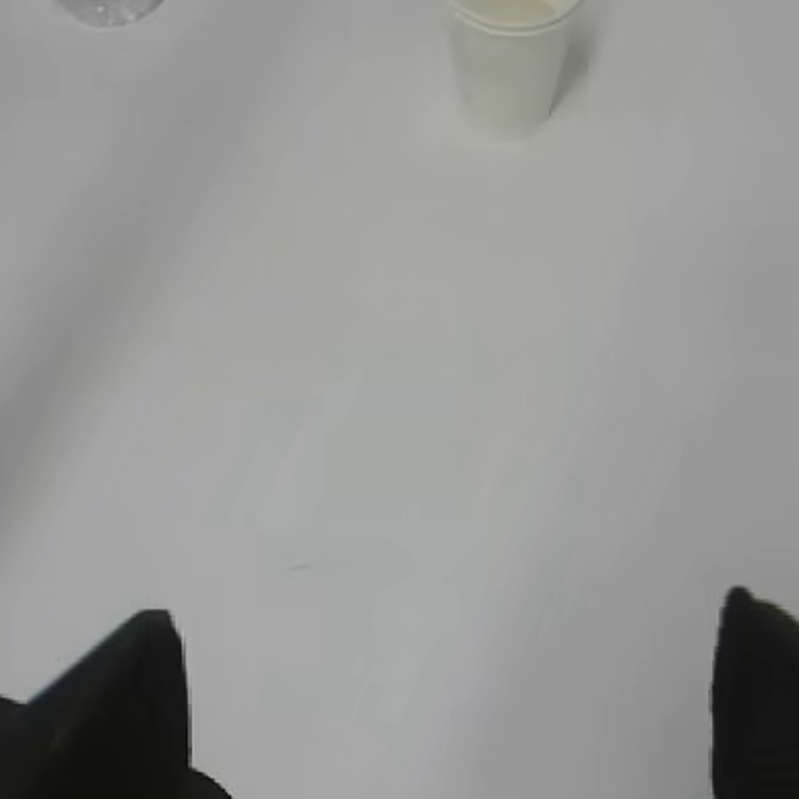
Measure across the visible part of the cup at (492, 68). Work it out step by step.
True size ~ 5.9 cm
Edges: (453, 68), (562, 68)
Size in the image = 562 - 453 = 109 px
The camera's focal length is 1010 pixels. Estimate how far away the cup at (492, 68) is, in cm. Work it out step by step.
Depth = focal length * true size / size in the image = 1010 * 5.9 / 109 = 54.7 cm
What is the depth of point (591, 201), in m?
0.57
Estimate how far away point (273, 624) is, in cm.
45.8
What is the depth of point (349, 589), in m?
0.47
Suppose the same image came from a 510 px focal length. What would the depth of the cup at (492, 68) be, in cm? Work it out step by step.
Depth = focal length * true size / size in the image = 510 * 5.9 / 109 = 27.6 cm
